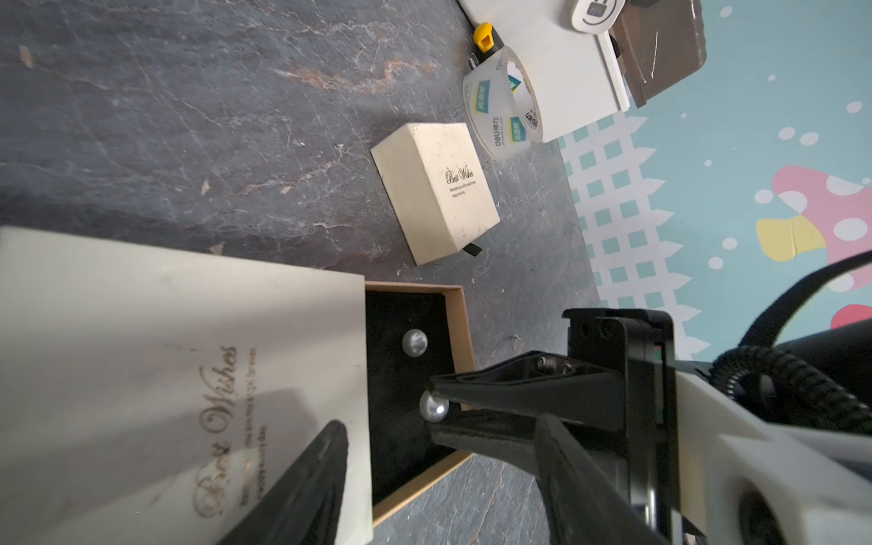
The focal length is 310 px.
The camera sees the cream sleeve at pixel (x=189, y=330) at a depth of 8.2cm.
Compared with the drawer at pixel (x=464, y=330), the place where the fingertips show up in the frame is lower.
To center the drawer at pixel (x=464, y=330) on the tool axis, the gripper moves 1.6cm right and 3.1cm down.
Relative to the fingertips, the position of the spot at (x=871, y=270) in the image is higher.
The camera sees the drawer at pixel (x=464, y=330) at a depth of 18.8cm.
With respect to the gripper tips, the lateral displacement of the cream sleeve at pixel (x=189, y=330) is 6.8cm left.
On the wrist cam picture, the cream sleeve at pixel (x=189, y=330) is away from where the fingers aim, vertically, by 3.6cm up.
